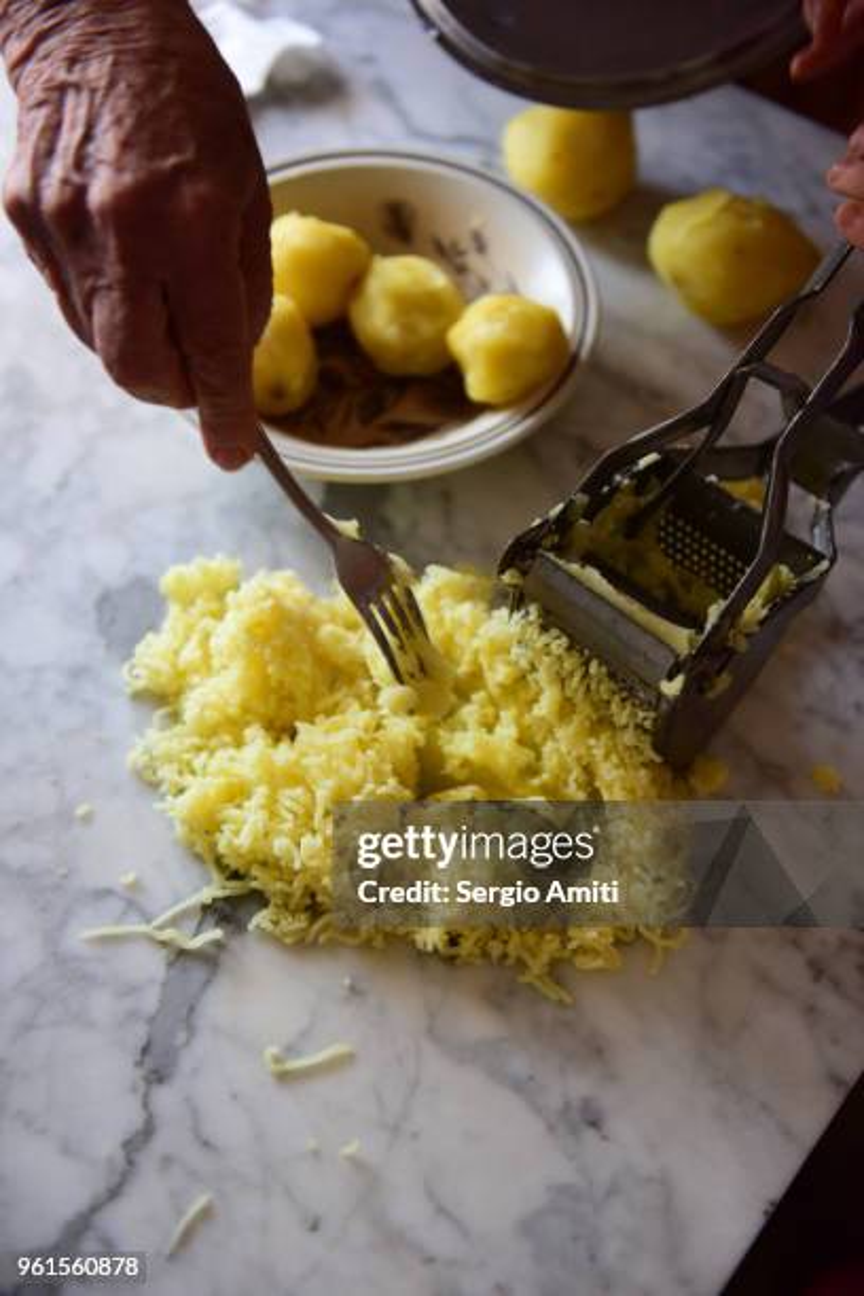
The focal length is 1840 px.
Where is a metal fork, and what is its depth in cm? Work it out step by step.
Pixel: (363, 579)
Edges: (259, 426), (426, 672)
Span in the image = sqrt((426 - 259)^2 + (672 - 426)^2) = 297 px
Real span: about 13.1 cm
Distance from the camera = focal length * real span / span in the image = 1840 * 13.1 / 297 = 81.2 cm
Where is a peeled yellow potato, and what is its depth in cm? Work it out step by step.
Pixel: (729, 255)
Edges: (649, 238), (810, 272)
Span in the image = sqrt((810 - 649)^2 + (272 - 238)^2) = 165 px
Real span: about 8.4 cm
Distance from the camera = focal length * real span / span in the image = 1840 * 8.4 / 165 = 93.7 cm
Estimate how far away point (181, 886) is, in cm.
79.7
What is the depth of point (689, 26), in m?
0.937
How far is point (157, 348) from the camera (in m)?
0.709
